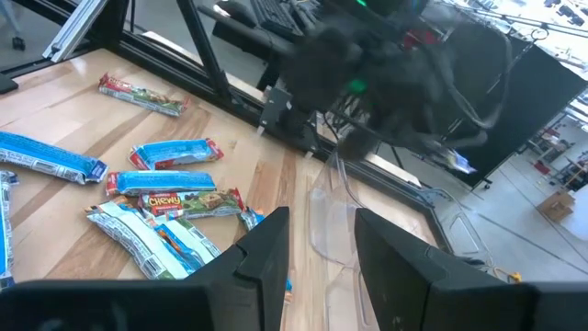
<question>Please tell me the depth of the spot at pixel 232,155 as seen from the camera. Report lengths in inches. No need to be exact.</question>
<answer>Around 19 in.</answer>
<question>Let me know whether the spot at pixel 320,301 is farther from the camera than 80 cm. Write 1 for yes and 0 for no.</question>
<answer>0</answer>
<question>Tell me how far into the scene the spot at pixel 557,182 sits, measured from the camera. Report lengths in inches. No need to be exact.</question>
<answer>186 in, roughly.</answer>
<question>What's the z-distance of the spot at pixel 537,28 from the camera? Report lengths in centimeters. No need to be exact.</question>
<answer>Roughly 403 cm from the viewpoint.</answer>
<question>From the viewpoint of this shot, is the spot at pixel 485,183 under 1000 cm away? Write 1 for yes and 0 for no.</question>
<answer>1</answer>
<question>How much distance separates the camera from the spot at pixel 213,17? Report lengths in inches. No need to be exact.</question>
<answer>I'd estimate 32 in.</answer>
